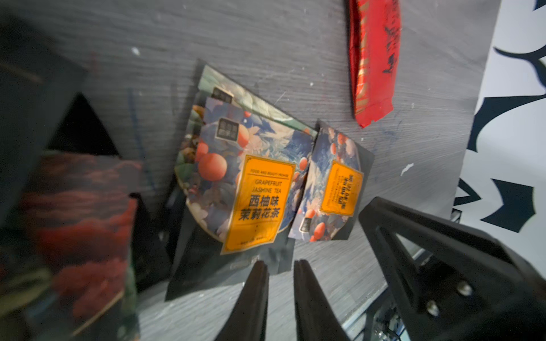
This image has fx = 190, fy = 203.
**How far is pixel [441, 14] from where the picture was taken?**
around 20.8 centimetres

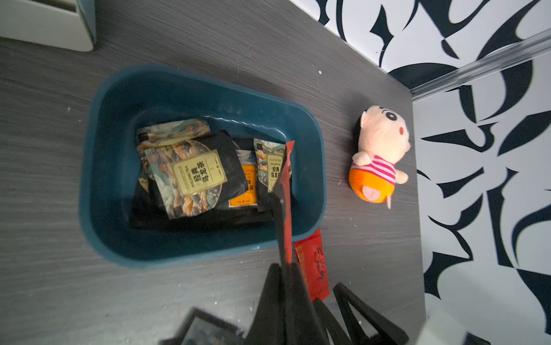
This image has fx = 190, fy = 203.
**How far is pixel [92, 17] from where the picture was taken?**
around 18.9 centimetres

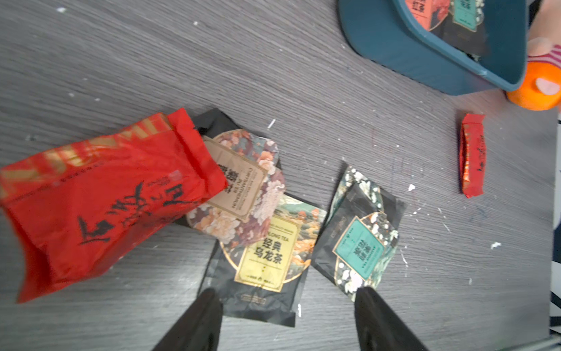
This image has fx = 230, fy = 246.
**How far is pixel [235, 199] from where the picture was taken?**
around 15.6 centimetres

